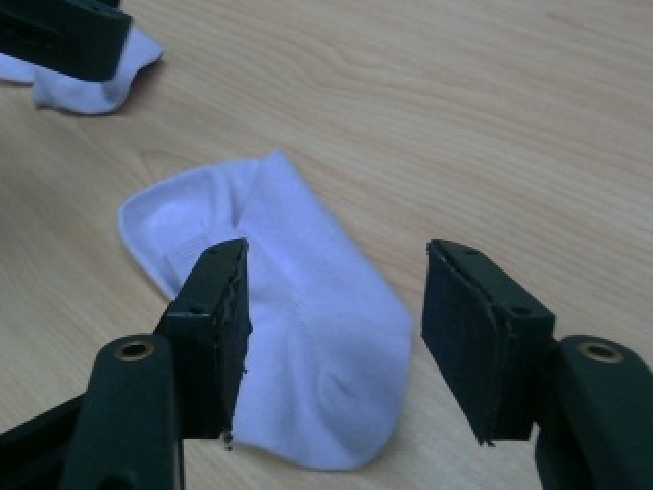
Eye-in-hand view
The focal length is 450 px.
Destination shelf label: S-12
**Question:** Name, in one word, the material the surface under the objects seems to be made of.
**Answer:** Wood

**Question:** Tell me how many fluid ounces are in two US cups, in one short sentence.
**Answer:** Two US cups contain 16 US fluid ounces.

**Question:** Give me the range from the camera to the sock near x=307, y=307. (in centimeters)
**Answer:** 16.2

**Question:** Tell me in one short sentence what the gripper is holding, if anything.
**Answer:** The gripper's jaws are open and don't appear to be holding anything.

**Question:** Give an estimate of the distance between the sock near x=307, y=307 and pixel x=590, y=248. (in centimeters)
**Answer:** 11.3

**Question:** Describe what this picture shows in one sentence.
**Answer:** Open black gripper jaws are positioned over a pale lavender sock on a light wood-grain surface, with another piece of similar fabric partly visible at the upper left.

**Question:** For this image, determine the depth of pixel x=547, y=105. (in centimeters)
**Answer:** 22.8

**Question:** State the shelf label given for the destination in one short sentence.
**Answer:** The destination shelf label is S-12.

